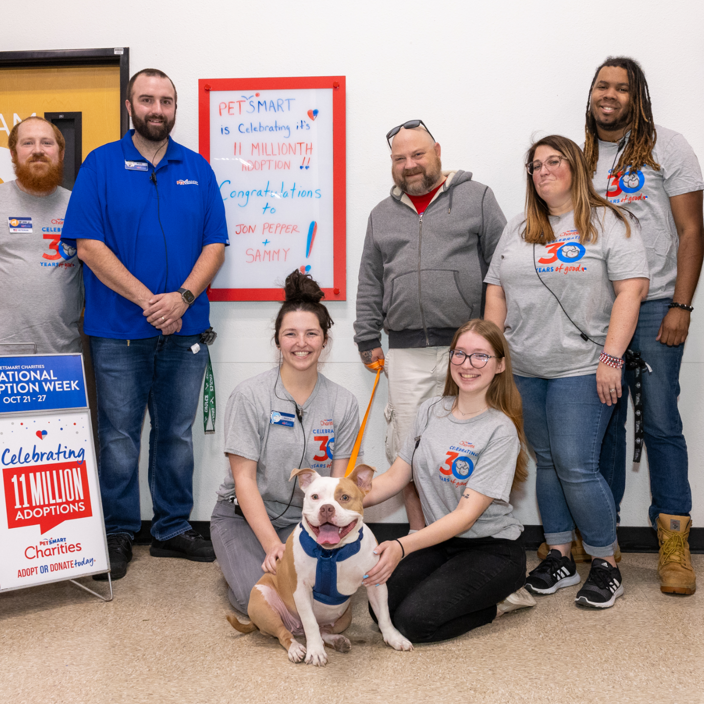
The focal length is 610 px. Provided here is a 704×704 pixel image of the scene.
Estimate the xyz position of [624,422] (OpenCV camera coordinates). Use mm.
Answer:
(1066, 275, 2404)

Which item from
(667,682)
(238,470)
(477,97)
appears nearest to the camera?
(667,682)

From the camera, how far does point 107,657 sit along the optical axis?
68.3 inches

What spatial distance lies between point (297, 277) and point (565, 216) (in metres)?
0.94

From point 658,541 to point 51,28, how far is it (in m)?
3.40

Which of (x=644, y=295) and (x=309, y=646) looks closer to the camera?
(x=309, y=646)

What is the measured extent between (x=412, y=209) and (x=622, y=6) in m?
1.27

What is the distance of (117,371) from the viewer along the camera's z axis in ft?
7.83

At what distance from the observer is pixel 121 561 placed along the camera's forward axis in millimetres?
2342

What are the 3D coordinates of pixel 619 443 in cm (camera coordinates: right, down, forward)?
(105, 36, 240)

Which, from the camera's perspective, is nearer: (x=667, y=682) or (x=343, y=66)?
(x=667, y=682)

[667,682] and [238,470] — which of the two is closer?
[667,682]

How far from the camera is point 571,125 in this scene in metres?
2.61

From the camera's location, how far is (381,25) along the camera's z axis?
8.61 feet

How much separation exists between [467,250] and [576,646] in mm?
1386

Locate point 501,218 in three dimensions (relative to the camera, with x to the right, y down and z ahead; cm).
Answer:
(58, -52, 239)

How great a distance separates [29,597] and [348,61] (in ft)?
8.00

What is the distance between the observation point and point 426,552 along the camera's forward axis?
2.00 m

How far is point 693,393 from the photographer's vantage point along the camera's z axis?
2617 millimetres

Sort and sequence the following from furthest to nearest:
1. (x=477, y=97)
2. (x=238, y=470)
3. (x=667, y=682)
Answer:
(x=477, y=97) > (x=238, y=470) > (x=667, y=682)

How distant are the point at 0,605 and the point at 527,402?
194cm

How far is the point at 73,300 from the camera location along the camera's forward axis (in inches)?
95.9

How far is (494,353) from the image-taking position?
191 centimetres
